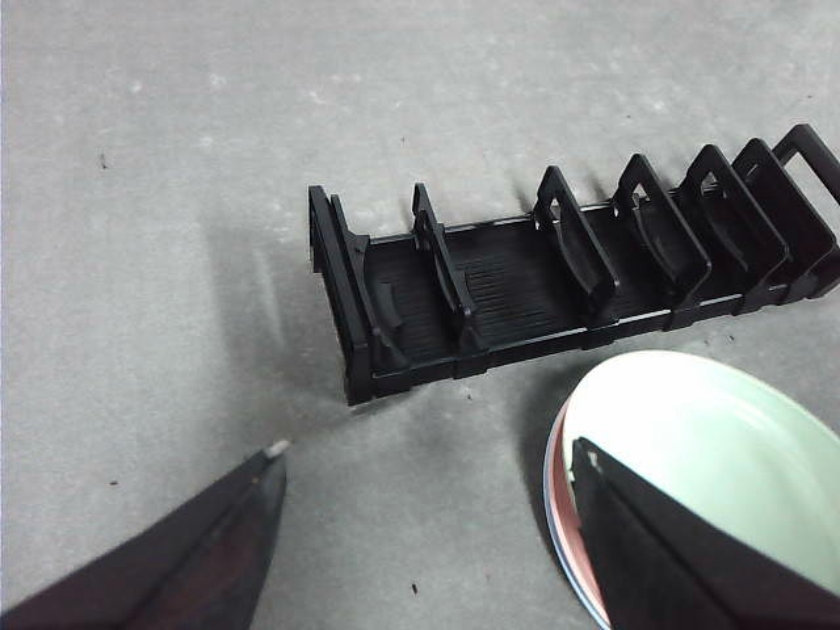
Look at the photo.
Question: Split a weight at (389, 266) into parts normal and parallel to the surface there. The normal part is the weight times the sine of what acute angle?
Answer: approx. 84 deg

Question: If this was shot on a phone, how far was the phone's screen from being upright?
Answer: approx. 58 deg

